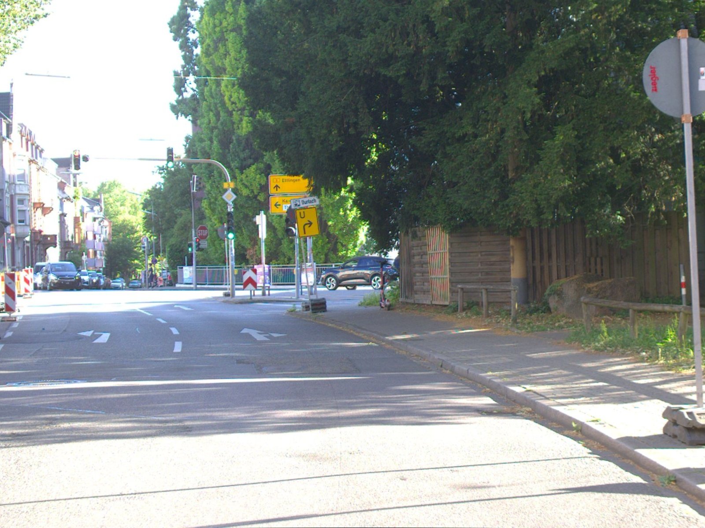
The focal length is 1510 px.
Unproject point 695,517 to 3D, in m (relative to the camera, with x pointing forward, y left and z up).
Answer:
(8.23, -1.87, -1.38)

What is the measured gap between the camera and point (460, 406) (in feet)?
48.3

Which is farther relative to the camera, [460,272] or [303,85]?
[303,85]

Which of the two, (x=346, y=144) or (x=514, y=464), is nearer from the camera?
(x=514, y=464)

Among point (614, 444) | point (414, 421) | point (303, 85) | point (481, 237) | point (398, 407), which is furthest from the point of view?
point (303, 85)

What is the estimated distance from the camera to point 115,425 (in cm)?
1328

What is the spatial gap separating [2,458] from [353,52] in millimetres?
18745

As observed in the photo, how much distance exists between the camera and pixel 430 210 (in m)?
33.5

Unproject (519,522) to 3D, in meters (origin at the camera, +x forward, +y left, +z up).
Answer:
(8.07, -0.89, -1.37)

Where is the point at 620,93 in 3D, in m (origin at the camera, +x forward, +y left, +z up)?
(27.91, -4.96, 3.14)

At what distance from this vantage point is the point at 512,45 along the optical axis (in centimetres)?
2730

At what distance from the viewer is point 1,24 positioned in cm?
3955

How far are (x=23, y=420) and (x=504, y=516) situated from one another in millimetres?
6726

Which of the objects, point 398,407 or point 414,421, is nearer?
point 414,421

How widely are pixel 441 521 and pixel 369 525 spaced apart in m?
0.40

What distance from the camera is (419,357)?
69.8 ft

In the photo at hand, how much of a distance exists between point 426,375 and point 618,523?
10.2 m

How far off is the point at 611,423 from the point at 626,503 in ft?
11.6

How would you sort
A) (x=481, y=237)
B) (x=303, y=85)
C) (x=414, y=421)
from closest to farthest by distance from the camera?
1. (x=414, y=421)
2. (x=481, y=237)
3. (x=303, y=85)

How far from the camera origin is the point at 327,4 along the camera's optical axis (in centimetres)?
3191

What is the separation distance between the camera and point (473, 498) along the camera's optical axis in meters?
8.86

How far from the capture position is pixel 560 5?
29.1 m

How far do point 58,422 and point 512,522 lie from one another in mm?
6490
